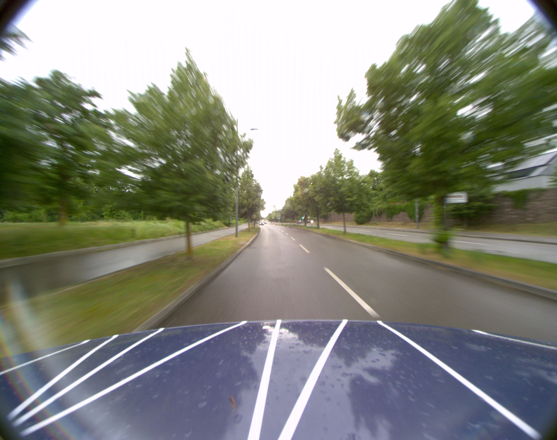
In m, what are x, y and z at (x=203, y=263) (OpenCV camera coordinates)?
(-2.79, 1.52, 7.19)

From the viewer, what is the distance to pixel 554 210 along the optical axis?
14709 mm

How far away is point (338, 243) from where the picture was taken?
1300 cm

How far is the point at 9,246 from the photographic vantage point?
678cm

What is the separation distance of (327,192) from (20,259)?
16.3 metres

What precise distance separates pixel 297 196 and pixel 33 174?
82.8 feet

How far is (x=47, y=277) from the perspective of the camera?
532cm

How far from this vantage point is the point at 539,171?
26.7 meters

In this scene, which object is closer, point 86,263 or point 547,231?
point 86,263

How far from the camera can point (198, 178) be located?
5.48 meters

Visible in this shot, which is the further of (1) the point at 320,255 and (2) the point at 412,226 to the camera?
(2) the point at 412,226

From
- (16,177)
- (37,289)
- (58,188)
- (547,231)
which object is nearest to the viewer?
(37,289)

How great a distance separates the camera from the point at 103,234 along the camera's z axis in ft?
35.0

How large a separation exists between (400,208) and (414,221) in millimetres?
3411

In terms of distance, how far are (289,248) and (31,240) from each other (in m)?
10.8

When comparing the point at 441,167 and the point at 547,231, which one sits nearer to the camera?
the point at 441,167

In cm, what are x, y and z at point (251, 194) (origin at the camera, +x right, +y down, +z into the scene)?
(-368, -362, 2544)

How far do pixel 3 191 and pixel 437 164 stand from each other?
45.0 feet

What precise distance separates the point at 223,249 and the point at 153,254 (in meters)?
3.29

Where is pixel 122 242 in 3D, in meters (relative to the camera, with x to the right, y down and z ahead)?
(-8.69, 1.14, 10.82)

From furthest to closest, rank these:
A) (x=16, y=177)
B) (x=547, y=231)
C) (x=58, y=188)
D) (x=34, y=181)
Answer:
1. (x=547, y=231)
2. (x=58, y=188)
3. (x=34, y=181)
4. (x=16, y=177)

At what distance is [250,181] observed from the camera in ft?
84.5

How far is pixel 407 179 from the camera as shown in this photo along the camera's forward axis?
7.83 m
